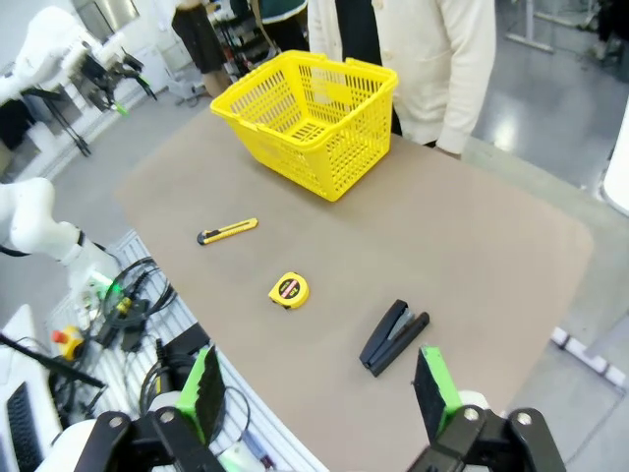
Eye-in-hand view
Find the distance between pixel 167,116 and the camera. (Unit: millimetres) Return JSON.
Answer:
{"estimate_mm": 3376}
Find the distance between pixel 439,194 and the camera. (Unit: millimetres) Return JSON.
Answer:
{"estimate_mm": 658}
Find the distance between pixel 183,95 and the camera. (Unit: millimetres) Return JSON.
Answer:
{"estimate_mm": 3314}
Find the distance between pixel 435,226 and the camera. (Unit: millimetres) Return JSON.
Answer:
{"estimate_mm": 620}
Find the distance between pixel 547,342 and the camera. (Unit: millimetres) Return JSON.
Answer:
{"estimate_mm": 448}
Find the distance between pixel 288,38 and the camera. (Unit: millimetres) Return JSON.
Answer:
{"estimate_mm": 2084}
